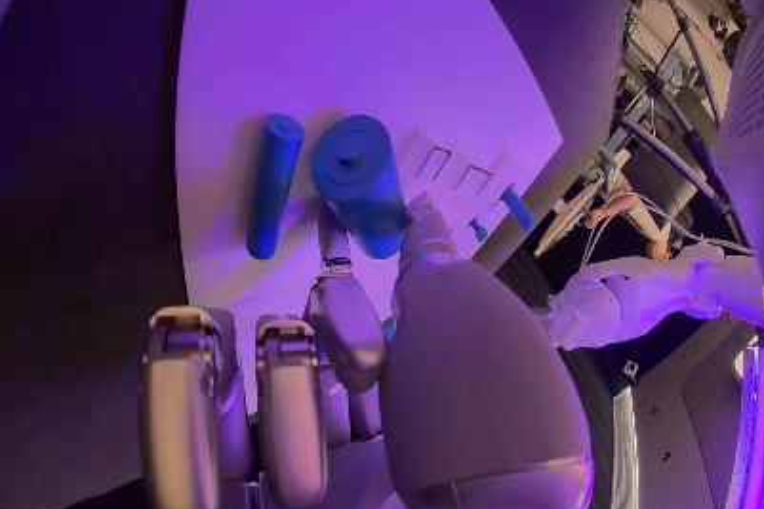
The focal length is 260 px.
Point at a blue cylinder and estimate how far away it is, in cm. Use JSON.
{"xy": [282, 138], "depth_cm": 7.4}
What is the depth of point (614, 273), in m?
0.335
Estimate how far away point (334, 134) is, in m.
0.093
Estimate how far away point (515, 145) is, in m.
0.210
